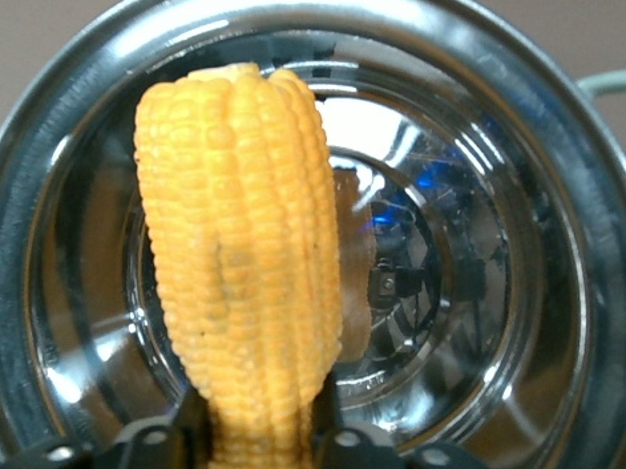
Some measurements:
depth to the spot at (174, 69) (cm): 18.2
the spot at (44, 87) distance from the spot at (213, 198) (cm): 10.2
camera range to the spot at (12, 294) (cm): 19.1
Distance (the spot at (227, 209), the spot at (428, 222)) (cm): 13.6
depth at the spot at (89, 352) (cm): 21.3
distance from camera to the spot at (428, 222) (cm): 23.7
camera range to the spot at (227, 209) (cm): 12.3
